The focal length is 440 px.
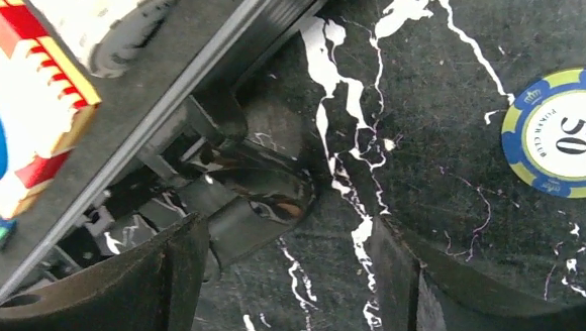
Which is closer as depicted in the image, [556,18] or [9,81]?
[556,18]

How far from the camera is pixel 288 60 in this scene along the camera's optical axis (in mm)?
163

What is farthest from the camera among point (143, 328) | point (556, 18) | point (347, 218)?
point (347, 218)

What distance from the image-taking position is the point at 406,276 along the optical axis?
9.7 cm

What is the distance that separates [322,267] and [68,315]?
0.461 ft

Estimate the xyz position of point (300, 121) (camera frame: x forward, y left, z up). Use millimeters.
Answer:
(171, -3, 17)

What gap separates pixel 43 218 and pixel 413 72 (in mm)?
164

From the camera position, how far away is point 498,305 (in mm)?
69

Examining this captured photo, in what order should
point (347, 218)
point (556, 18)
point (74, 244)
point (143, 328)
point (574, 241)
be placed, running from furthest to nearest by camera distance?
point (74, 244), point (347, 218), point (574, 241), point (556, 18), point (143, 328)

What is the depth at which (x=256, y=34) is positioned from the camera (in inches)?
4.68

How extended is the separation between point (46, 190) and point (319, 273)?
120mm

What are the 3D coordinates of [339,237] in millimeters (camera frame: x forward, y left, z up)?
(185, -20, -31)

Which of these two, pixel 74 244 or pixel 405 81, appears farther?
pixel 74 244

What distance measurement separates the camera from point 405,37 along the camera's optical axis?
0.459 ft

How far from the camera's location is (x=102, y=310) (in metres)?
0.08

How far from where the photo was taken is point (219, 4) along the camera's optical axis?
10.7 cm

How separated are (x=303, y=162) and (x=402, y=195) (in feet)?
0.14

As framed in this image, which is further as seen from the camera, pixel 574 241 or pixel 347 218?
pixel 347 218

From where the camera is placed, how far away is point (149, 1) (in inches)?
4.23

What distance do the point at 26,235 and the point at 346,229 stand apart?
148 mm

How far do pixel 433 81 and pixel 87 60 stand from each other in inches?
4.01

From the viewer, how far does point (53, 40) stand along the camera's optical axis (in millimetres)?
139

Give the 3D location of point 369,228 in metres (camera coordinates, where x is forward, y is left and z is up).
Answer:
(0.176, -0.031, -0.025)
